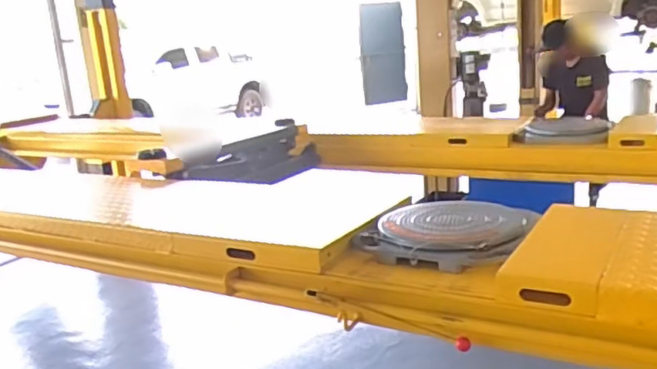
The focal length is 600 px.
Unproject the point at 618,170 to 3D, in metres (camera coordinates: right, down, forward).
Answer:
(1.121, -0.054, 2.312)

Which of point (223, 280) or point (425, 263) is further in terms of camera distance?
point (223, 280)

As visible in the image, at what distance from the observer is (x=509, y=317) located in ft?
3.564

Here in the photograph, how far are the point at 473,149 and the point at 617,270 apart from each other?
62.89 inches

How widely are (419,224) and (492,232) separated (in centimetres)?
17.3

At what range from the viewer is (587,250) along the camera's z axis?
1147mm

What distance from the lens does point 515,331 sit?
3.561 feet

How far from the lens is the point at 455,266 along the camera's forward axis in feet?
4.086

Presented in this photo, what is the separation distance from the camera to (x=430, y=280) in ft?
3.945

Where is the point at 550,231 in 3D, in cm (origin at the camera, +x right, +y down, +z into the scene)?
(47.1, 10.0, 127.0)

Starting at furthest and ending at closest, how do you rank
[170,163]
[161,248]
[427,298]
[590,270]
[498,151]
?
[498,151], [170,163], [161,248], [427,298], [590,270]

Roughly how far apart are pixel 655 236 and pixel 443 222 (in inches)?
17.55

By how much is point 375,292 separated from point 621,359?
0.466 metres

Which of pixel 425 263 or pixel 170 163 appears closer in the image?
pixel 425 263

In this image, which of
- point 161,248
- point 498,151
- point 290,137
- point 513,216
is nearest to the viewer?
point 513,216

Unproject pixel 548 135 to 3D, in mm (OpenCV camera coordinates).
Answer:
(947, -209, 2581)

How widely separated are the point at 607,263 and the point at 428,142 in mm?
1710

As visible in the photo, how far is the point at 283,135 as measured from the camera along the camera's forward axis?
2794 millimetres

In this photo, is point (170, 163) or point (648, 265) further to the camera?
point (170, 163)

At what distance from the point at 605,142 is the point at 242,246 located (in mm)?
1645

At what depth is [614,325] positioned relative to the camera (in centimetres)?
101.2

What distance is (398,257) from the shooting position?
131.4 centimetres

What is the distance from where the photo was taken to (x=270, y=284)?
1462 mm
